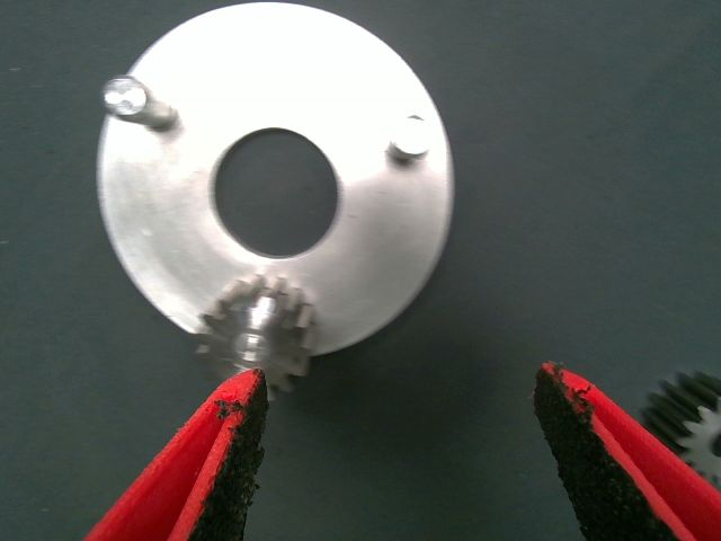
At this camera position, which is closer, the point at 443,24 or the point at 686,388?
the point at 443,24

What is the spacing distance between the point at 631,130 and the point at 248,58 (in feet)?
0.492

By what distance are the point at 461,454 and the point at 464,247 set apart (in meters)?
0.097

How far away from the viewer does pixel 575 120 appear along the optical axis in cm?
16.9

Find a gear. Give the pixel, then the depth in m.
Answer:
(255, 336), 0.151 m

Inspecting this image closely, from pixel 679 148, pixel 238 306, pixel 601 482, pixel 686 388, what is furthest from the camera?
pixel 686 388

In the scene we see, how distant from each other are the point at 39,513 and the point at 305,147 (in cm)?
21.1

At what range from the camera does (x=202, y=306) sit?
17.5 cm

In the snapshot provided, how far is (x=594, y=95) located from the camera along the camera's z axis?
0.167m

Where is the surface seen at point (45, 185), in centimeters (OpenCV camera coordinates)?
(-12.6, -3.7, 16.9)

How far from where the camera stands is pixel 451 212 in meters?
0.175

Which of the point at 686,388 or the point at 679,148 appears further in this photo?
the point at 686,388

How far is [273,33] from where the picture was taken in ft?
0.505

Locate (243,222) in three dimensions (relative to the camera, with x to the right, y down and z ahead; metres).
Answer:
(-0.048, -0.023, 0.174)

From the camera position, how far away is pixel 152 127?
0.522 feet

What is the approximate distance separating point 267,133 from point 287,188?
0.022 m

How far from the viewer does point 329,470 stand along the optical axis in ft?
0.660

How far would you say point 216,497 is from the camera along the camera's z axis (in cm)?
6.6
